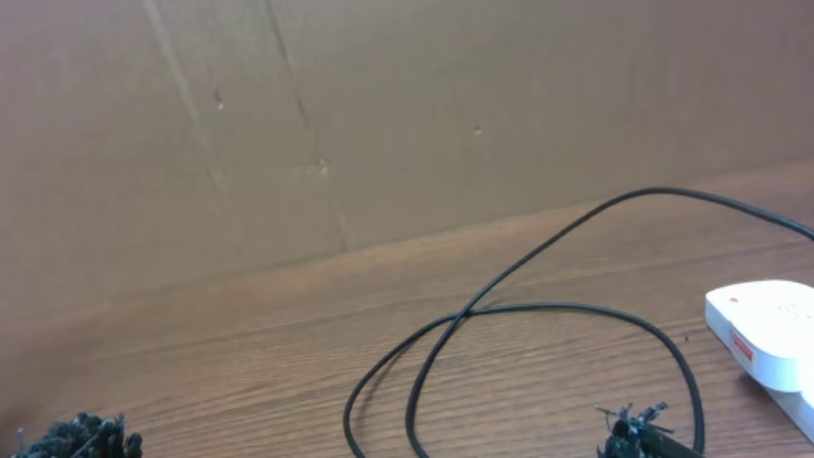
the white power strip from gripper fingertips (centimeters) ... 28
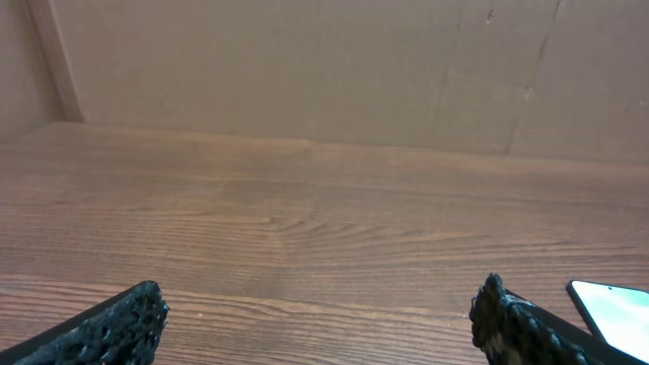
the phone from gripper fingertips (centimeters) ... 35
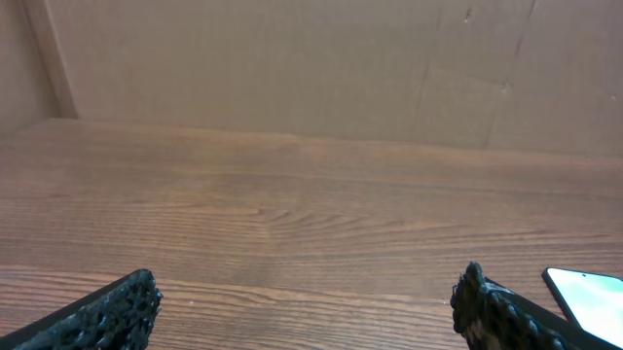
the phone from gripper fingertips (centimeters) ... 35
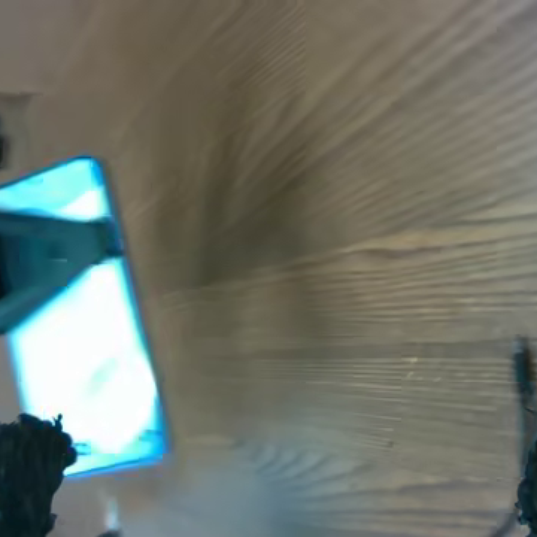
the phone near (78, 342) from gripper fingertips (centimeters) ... 19
